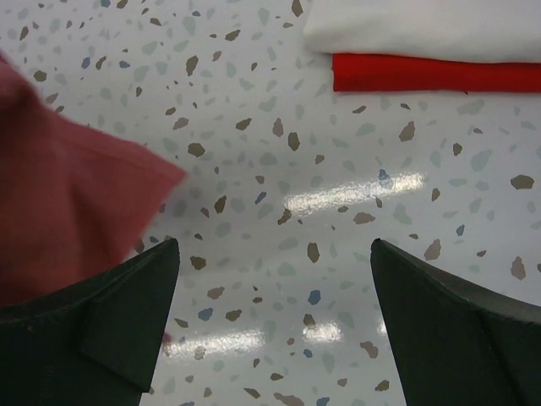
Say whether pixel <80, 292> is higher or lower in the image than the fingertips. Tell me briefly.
In the image, pixel <80, 292> appears lower than the fingertips.
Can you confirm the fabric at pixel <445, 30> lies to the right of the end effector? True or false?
true
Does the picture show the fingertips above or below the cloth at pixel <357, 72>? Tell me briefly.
In the picture, the fingertips are below the cloth at pixel <357, 72>.
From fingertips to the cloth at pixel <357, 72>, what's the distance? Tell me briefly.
Close to 9.5 inches.
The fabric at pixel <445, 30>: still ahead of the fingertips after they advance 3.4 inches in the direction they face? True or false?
true
